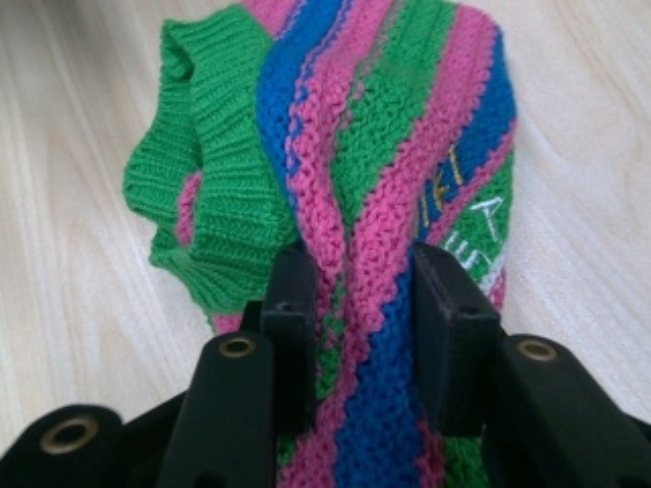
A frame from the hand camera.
**Question:** What depth does the camera see the spot at (82,273) at?
A: 10.8 in
B: 6.1 in
C: 3.5 in
**Answer:** B

**Question:** Give the depth of the spot at (554,27) relative to the camera.
A: 9.3 in
B: 4.1 in
C: 6.2 in
**Answer:** C

**Question:** depth of the spot at (74,102)
A: 14.7 in
B: 30.7 in
C: 7.0 in
D: 64.0 in
**Answer:** C

**Question:** The spot at (629,57) — depth?
A: 3.6 in
B: 5.9 in
**Answer:** B

**Question:** Camera-to-spot at (261,169) range?
A: 0.9 in
B: 0.4 in
C: 1.8 in
D: 3.9 in
**Answer:** D

**Question:** Estimate, in the real 3D scene, the distance from the spot at (554,27) to the spot at (379,184).
A: 4.5 in
B: 2.9 in
C: 6.9 in
**Answer:** A

**Question:** How far from the camera would you say the spot at (371,310) is?
A: 7.4 in
B: 3.5 in
C: 15.6 in
**Answer:** B

